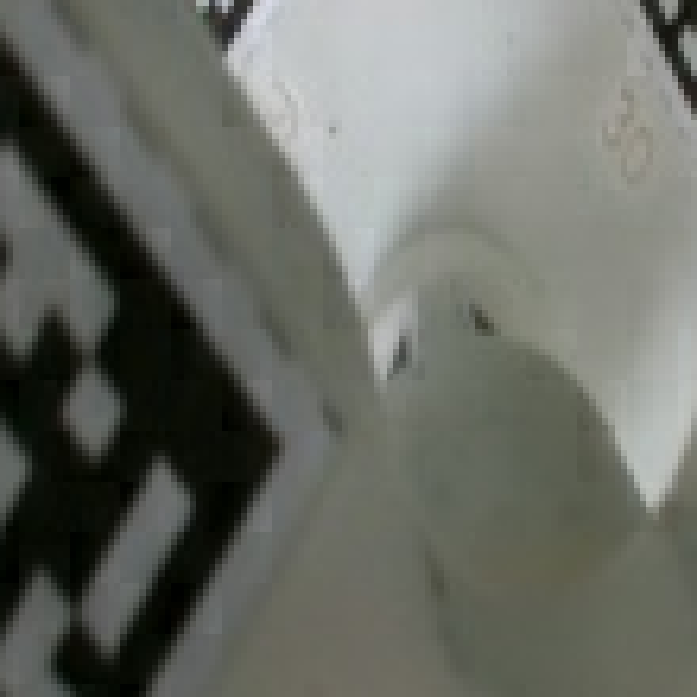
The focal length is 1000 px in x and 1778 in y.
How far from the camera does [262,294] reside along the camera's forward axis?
0.191ft

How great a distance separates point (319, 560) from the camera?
6.2 cm

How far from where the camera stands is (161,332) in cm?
5.8

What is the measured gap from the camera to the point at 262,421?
0.195 ft

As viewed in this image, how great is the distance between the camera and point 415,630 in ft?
0.209

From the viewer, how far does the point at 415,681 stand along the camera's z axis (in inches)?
2.53

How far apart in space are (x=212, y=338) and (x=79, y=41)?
0.037 ft

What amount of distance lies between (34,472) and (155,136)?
0.013 metres

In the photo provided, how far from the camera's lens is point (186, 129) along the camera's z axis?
0.057 meters

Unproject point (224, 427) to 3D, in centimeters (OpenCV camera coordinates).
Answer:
(-0.7, 0.3, 5.9)

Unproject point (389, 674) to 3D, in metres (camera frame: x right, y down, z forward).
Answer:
(0.003, 0.012, 0.064)

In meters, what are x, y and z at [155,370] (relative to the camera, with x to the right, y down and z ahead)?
(-0.011, 0.001, 0.059)

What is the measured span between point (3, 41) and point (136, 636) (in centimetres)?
2.0

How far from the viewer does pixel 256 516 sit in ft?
0.199

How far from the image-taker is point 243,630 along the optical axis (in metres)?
0.062
